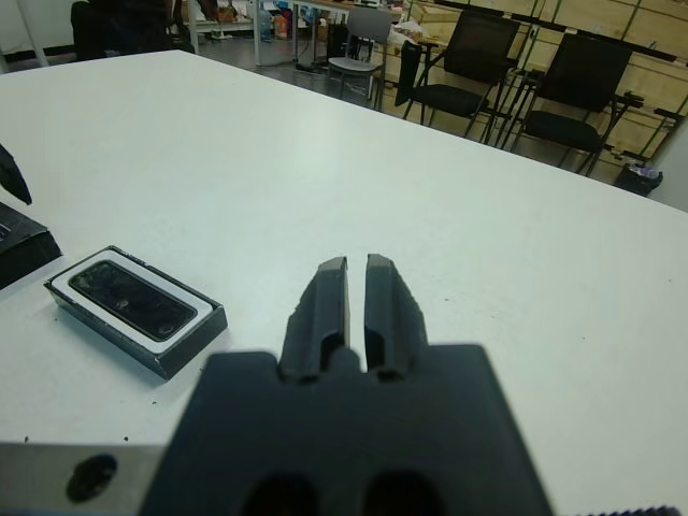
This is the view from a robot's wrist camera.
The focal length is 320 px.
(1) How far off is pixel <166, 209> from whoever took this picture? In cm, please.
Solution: Looks like 31.7 cm.
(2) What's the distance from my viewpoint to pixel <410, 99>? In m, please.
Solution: It's roughly 2.440 m from the lens.
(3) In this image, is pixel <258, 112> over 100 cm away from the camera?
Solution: No.
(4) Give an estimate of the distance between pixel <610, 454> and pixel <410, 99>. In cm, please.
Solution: Approximately 269.3 cm.
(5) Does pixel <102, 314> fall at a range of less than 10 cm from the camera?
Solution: No.
